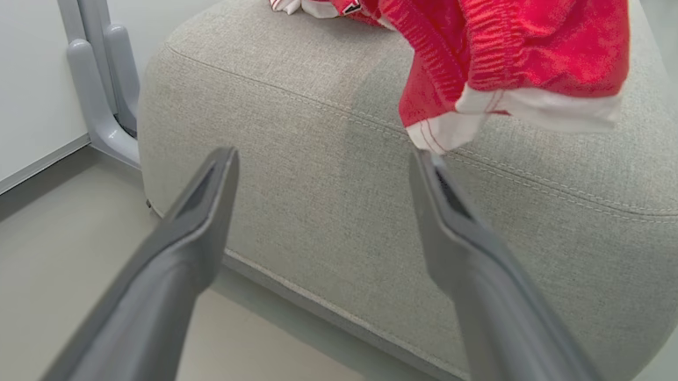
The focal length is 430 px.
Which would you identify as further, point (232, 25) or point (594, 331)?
point (232, 25)

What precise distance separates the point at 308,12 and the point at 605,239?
33.6 cm

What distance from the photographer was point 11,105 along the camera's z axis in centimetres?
54.2

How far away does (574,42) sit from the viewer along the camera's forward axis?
19.3 centimetres

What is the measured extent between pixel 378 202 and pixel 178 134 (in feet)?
0.711

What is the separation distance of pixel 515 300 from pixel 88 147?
2.809 feet

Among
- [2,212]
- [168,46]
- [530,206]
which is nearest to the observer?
[530,206]

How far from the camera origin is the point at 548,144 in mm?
335

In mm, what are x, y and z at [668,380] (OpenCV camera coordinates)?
(428, 247, 595)

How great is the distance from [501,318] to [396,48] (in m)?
0.366

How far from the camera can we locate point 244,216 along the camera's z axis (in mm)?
440

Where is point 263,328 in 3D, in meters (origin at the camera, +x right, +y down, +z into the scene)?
(-0.097, 0.176, 0.564)

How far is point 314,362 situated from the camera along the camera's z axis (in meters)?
0.542

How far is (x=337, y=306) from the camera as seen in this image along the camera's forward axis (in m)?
0.469

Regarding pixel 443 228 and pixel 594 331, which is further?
pixel 594 331

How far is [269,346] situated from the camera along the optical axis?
54.8 cm

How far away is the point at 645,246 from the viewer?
31.9 cm

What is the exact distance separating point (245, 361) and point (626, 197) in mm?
430

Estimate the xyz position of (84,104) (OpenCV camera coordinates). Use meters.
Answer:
(-0.401, -0.135, 0.638)

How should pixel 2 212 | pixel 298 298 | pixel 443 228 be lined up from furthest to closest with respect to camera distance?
pixel 2 212
pixel 298 298
pixel 443 228

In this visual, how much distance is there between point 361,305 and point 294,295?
9.9 centimetres

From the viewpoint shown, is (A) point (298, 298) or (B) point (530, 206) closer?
(B) point (530, 206)

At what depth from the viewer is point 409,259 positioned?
1.230 feet
